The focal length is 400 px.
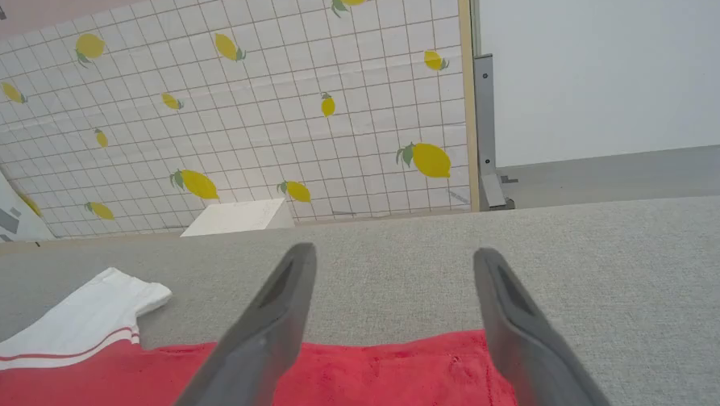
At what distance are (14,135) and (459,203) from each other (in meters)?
1.181

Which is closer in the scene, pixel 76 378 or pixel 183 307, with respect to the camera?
pixel 76 378

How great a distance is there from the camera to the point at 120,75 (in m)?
0.934

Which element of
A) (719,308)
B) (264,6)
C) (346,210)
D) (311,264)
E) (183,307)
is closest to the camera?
(311,264)

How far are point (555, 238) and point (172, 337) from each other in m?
0.334

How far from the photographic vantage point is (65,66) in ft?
3.106

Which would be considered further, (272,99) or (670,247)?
(272,99)

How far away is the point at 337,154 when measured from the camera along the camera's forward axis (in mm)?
944

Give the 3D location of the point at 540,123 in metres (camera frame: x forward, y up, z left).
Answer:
(0.994, 0.202, -0.459)

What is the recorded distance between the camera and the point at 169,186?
1084mm

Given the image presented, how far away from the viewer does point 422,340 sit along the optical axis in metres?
0.262

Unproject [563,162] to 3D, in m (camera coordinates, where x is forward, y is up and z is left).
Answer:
(1.038, 0.107, -0.545)

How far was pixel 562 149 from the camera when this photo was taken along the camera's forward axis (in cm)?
101.8

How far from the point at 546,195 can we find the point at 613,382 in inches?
35.49

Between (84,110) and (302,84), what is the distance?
0.569 metres

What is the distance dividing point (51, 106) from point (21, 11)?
0.218m

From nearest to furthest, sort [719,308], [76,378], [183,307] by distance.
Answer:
1. [719,308]
2. [76,378]
3. [183,307]

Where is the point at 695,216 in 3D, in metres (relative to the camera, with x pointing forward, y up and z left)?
(0.336, -0.012, -0.300)

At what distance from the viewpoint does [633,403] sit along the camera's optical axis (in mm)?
202

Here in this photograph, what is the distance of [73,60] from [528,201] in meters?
1.151

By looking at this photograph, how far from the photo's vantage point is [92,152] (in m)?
1.070

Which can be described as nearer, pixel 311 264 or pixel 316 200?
pixel 311 264

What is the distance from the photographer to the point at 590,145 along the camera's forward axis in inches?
39.37
